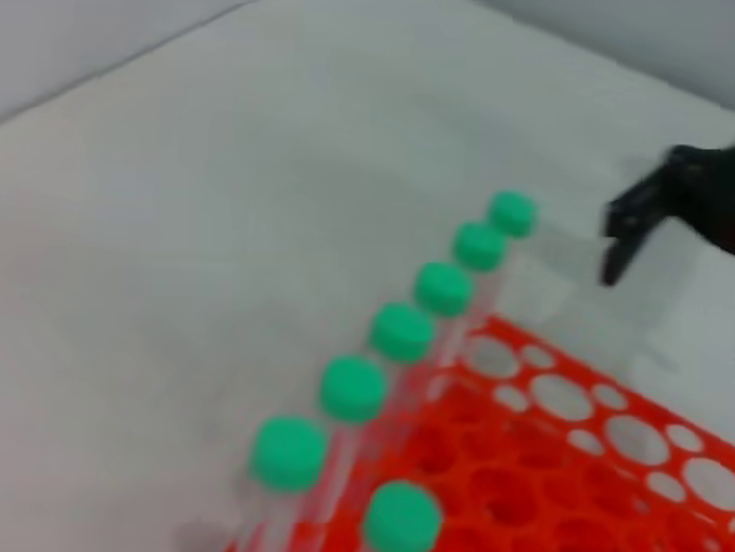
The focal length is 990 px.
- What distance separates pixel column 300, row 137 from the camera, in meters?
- approx. 0.644 m
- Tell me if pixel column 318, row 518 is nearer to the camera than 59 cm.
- yes
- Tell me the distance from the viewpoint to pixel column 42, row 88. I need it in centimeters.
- approx. 58.8 cm
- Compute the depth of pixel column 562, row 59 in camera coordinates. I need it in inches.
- approx. 34.5 in
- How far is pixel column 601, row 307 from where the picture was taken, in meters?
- approx. 0.591 m
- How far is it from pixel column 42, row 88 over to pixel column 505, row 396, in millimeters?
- approx. 339 mm
